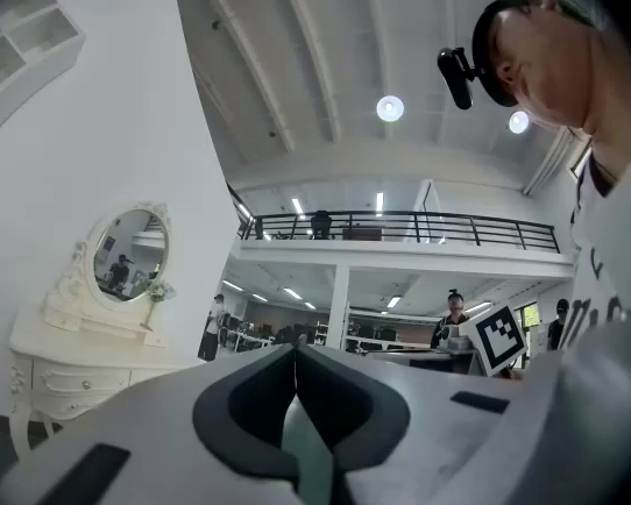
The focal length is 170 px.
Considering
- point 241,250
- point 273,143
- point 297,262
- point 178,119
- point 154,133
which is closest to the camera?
point 154,133

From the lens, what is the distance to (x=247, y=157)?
5.380 meters

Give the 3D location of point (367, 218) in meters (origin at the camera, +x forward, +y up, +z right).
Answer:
(4.000, 0.792, 1.199)

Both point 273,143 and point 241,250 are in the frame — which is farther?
point 273,143

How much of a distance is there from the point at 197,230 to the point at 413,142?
18.957 ft

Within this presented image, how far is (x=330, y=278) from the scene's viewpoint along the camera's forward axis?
14.420 feet

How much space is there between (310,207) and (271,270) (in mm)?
2736

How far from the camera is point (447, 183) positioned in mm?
4057

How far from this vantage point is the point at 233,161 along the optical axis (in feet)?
17.865

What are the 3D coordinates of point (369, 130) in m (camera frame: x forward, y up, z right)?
(4.423, 3.445, 1.598)

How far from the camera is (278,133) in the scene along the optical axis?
456.7 centimetres

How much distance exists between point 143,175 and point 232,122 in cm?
516.3

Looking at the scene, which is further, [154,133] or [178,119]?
[178,119]

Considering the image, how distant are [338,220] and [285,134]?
3.167 metres

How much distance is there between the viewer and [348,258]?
3255 millimetres

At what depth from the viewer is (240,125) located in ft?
14.296

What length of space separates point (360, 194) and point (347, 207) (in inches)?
25.20

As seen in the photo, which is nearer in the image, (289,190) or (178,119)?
(178,119)

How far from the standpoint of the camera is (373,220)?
12.389 ft

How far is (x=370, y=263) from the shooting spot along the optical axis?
10.122 ft

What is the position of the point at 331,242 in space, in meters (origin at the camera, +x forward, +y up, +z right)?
(3.496, 0.197, 0.313)

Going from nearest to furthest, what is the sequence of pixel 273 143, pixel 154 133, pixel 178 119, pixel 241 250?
pixel 154 133 < pixel 178 119 < pixel 241 250 < pixel 273 143

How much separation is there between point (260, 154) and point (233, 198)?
2389mm
